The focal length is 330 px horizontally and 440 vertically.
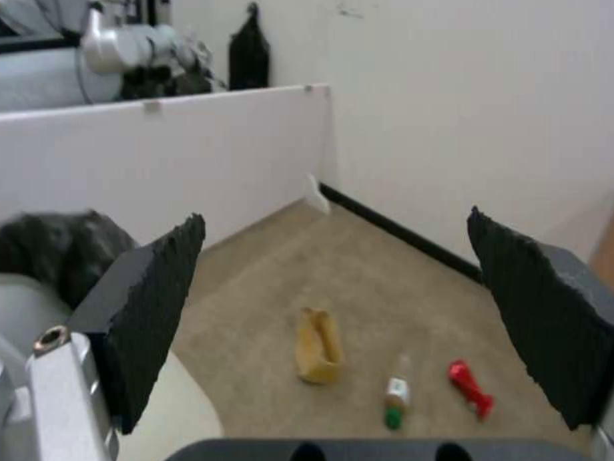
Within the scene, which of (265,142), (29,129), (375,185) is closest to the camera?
(29,129)

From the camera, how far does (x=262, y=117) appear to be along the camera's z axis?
1.189 metres

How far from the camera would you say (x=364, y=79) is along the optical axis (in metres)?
1.404

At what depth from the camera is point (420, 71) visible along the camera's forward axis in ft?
4.131

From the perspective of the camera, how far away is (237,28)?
1.776m

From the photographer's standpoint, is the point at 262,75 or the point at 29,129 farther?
the point at 262,75

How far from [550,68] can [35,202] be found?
4.716 ft

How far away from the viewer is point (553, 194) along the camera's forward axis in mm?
1075

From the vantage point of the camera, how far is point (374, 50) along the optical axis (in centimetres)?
135.3

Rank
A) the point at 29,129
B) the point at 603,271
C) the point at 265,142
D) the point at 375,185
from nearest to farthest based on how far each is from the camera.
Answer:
the point at 29,129
the point at 603,271
the point at 265,142
the point at 375,185

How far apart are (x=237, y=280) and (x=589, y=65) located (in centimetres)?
119.2

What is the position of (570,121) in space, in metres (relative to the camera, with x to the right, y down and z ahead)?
(0.837, -0.260, 1.013)

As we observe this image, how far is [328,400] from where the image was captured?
2.642 feet

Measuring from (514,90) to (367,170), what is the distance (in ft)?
1.965

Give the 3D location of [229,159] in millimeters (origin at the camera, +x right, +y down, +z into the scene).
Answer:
(-264, -183, 1113)

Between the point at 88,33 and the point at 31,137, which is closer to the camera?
the point at 31,137

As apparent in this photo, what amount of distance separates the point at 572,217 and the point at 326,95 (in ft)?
3.278

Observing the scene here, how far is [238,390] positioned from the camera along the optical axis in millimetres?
790

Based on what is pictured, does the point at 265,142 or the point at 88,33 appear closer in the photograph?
the point at 88,33

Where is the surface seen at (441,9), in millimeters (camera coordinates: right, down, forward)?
(493, -609, 1175)

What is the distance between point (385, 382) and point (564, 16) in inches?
38.90

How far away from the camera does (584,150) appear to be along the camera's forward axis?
3.301 feet

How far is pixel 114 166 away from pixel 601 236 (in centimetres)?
144.1
